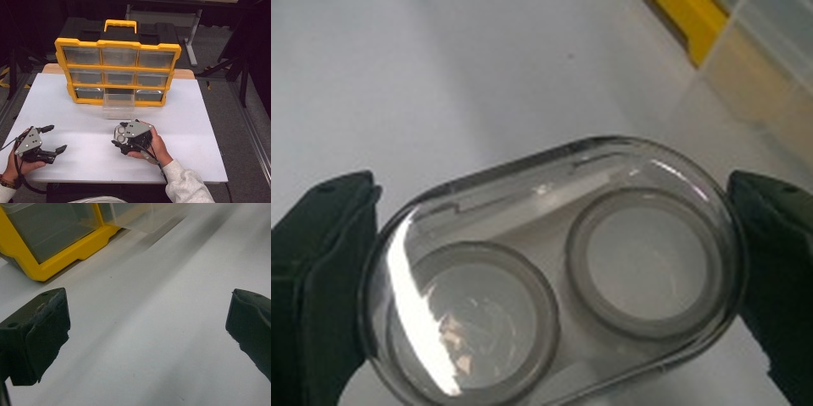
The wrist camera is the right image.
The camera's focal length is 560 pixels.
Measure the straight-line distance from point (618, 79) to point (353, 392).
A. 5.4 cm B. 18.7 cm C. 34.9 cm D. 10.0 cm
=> B.
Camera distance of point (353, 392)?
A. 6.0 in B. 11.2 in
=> A.
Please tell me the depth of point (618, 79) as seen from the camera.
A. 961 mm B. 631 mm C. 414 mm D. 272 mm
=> D.
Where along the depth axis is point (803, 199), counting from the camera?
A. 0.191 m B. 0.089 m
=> B.
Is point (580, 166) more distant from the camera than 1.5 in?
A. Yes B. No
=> A.
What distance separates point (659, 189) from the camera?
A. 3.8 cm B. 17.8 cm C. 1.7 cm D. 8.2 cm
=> D.
